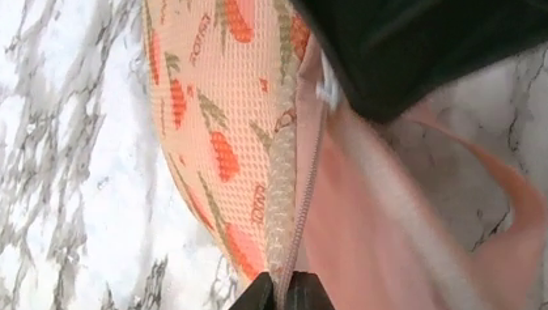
Using depth, how far is the spot at (x=126, y=156) from the spot at (x=156, y=178)?
[a] 0.05 m
[b] 0.03 m
b

Tell me which of the spot at (x=305, y=49) and the spot at (x=35, y=100) sits nearer to the lens.
[a] the spot at (x=35, y=100)
[b] the spot at (x=305, y=49)
b

What's the additional depth of the spot at (x=20, y=294) compared with the spot at (x=156, y=178)?
[a] 0.02 m
[b] 0.03 m
[c] 0.01 m
[d] 0.07 m
d

